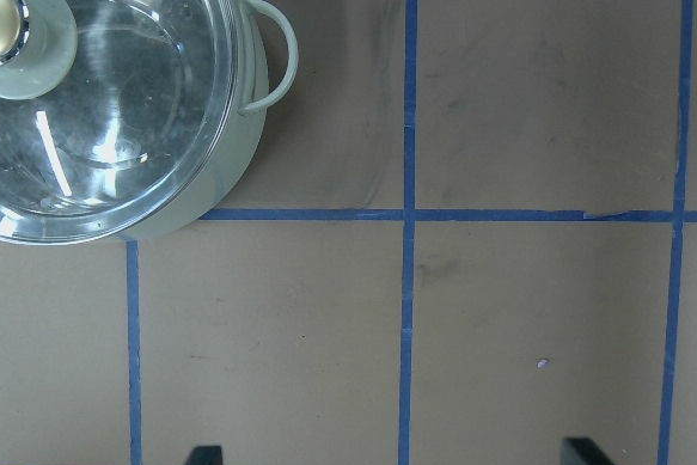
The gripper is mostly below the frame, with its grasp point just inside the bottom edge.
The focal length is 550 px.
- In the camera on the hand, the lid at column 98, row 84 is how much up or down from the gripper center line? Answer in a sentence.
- According to the wrist camera, the lid at column 98, row 84 sits relative to the claw's center line at 14.7 cm up.
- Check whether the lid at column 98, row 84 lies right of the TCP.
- No
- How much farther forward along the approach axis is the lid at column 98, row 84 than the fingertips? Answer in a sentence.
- The approach depth from the fingertips to the lid at column 98, row 84 is about 21.5 cm.
